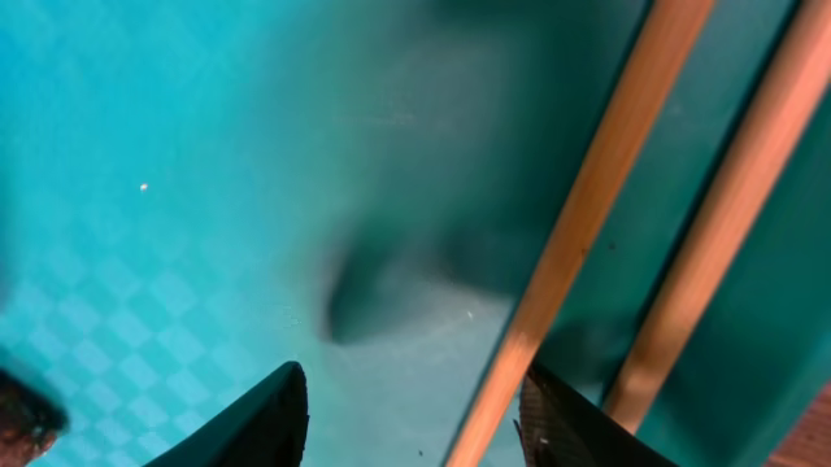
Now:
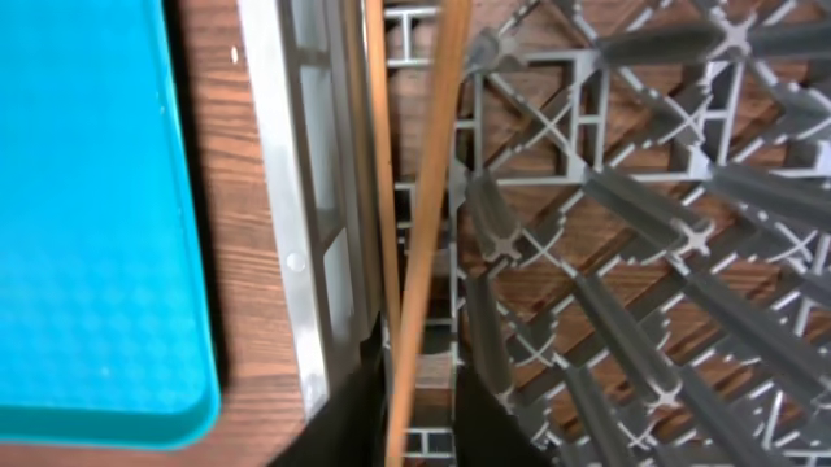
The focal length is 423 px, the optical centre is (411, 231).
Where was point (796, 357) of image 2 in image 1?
out of view
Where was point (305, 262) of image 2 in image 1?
moved
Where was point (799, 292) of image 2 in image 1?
out of view
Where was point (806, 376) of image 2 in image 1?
out of view
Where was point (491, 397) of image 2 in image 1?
on the gripper
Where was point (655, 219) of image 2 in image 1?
out of view
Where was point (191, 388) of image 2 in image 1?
out of view
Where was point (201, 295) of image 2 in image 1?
out of view
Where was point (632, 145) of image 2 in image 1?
out of view
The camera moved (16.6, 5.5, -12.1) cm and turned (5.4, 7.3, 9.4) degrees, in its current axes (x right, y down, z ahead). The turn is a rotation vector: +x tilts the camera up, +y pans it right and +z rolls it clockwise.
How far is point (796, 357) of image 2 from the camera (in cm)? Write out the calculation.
In image 1: out of view, so can't triangulate
Estimated depth ≈ 14.1 cm
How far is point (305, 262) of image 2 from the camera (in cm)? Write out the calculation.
In image 1: it moved, so can't triangulate
Estimated depth ≈ 11.5 cm
